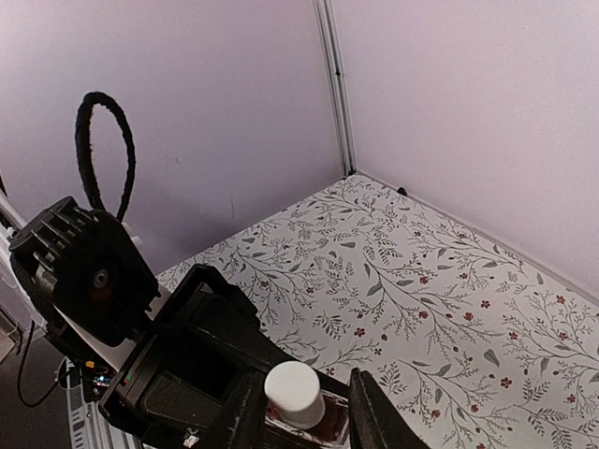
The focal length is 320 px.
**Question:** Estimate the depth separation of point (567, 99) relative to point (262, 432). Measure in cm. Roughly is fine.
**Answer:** Something like 26 cm.

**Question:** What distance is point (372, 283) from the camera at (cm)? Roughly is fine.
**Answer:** 54 cm, roughly.

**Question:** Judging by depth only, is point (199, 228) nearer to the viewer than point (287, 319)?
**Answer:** nope

